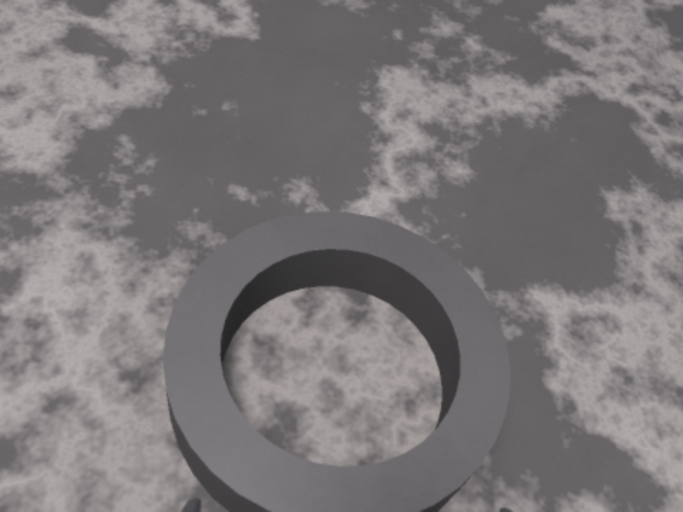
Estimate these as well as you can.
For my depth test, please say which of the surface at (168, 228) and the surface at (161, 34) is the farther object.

surface at (161, 34)

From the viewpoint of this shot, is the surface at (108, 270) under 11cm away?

No

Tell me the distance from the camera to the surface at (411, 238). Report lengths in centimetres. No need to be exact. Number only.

25

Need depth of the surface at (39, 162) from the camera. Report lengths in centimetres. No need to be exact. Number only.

28

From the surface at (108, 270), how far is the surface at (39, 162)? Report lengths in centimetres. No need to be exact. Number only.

6

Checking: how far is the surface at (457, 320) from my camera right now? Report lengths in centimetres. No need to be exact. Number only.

24

